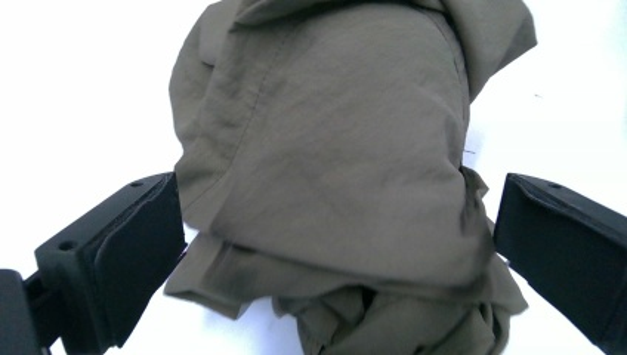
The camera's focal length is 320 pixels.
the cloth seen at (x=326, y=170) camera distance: 7.8cm.
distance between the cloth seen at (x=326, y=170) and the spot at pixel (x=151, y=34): 20.6cm.
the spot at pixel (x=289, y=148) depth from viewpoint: 8.0cm.
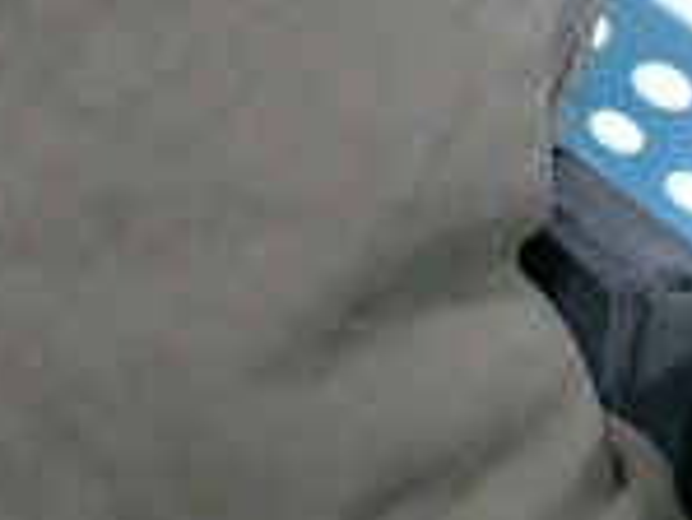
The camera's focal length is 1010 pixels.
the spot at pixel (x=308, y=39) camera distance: 6.9cm.
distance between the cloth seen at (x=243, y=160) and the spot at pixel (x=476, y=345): 2.0cm.
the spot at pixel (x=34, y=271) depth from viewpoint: 6.9cm.
